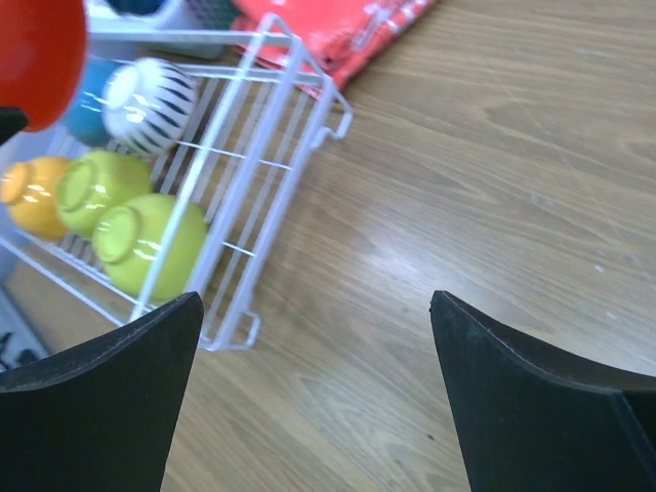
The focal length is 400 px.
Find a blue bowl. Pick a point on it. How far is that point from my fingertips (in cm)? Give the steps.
Where the fingertips would meet: pixel (314, 301), depth: about 14.9 cm
Blue bowl: pixel (83, 117), depth: about 47.9 cm
Ahead = object depth - fingertip depth = 47.9 - 14.9 = 33.0 cm
Right of the fingertips: about -29.1 cm
Down from the fingertips: about -17.7 cm
Distance = sqrt(ahead^2 + right^2 + down^2) = sqrt(33.0^2 + (-29.1)^2 + (-17.7)^2) = 47.4 cm
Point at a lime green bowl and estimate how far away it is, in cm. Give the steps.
Location: (104, 178)
Opposite edges: (58, 216), (138, 158)
Apparent size = sqrt((138 - 58)^2 + (216 - 158)^2) = 99 px
Physical size: about 10.2 cm
Depth = focal length * physical size / apparent size = 400 * 10.2 / 99 = 41.2 cm
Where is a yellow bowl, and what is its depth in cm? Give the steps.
Location: (31, 181)
Opposite edges: (32, 233), (36, 159)
Apparent size = sqrt((36 - 32)^2 + (233 - 159)^2) = 74 px
Physical size: about 8.8 cm
Depth = focal length * physical size / apparent size = 400 * 8.8 / 74 = 47.6 cm
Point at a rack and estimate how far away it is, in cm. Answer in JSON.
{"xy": [223, 174], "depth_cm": 46.3}
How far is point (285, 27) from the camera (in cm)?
29.4
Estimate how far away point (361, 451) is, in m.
0.316
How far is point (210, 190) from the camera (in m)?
0.466
